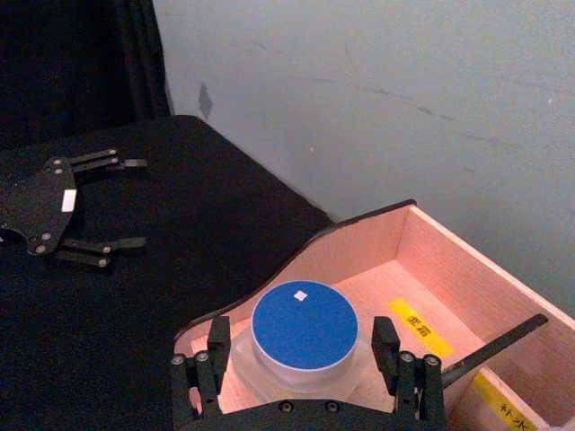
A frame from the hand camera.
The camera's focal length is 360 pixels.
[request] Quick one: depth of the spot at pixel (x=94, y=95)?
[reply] 78.3cm
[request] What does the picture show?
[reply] A black gripper is positioned around a round container with a blue lid, at a pinkish compartmented box with yellow labels, while another black gripper sits over a dark surface on the left.
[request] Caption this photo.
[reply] Gripper over a blue-lidded container
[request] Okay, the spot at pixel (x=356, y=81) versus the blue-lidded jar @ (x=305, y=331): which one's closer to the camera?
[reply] the blue-lidded jar @ (x=305, y=331)
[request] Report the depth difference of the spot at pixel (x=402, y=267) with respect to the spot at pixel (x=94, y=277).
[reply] -10.4cm
